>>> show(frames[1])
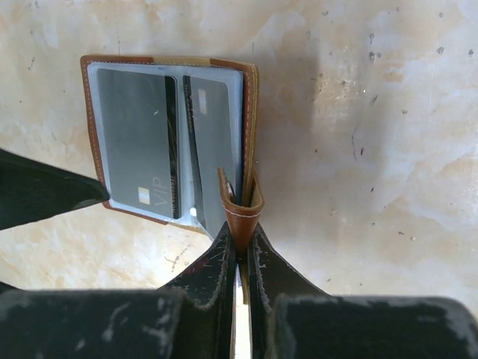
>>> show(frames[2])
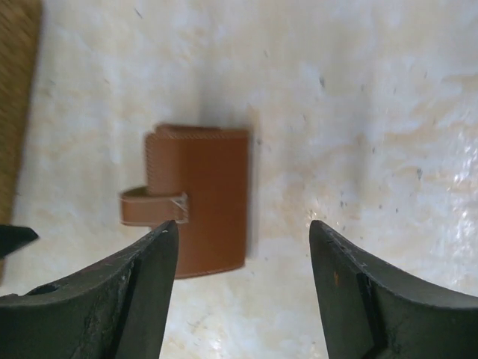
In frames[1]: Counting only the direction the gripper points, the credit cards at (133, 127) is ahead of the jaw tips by 6.5 centimeters.
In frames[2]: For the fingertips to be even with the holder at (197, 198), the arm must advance 5.4 centimeters.
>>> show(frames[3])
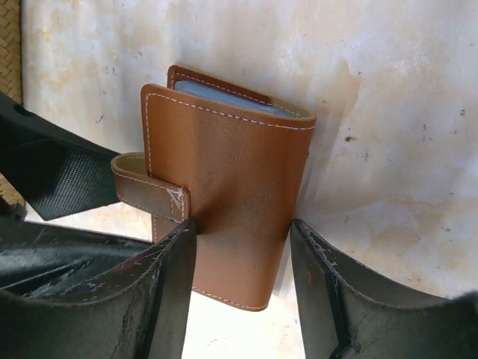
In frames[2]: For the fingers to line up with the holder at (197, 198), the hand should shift 3.4 centimeters left.
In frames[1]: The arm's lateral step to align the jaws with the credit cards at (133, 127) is 6.5 centimeters left.
